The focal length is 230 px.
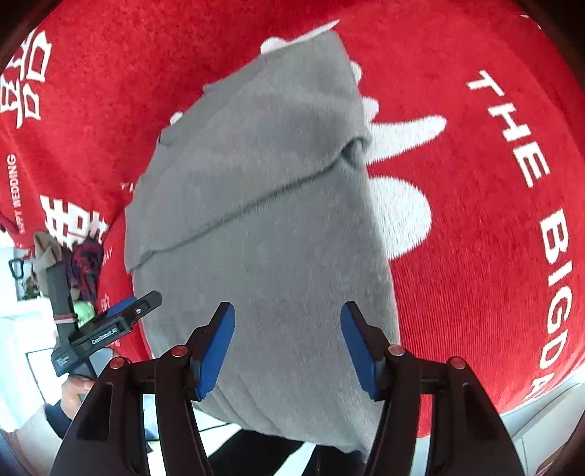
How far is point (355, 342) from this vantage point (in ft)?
0.30

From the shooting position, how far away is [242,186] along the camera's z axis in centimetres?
19.1

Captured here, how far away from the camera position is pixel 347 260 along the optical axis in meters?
0.14

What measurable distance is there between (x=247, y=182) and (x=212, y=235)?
0.223 feet

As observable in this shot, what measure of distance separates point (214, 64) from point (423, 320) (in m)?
0.38

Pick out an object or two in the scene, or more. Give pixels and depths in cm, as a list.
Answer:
- red plush cloth [457, 205]: 11.0 cm

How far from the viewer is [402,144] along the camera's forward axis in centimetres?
12.8

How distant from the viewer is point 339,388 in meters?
0.15

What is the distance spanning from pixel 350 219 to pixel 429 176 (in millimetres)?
62

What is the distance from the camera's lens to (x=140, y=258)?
0.31 meters

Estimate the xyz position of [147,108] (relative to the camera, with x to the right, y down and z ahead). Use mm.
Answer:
(-226, -228, 260)

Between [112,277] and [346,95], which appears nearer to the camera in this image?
[346,95]

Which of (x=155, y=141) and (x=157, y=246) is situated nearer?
(x=157, y=246)

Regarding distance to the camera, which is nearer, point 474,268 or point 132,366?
point 132,366

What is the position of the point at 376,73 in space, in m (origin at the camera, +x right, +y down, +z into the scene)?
(0.075, -0.148, 0.136)

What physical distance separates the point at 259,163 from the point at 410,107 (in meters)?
0.13

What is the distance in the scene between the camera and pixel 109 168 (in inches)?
13.81

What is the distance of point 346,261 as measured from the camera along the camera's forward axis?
146 mm
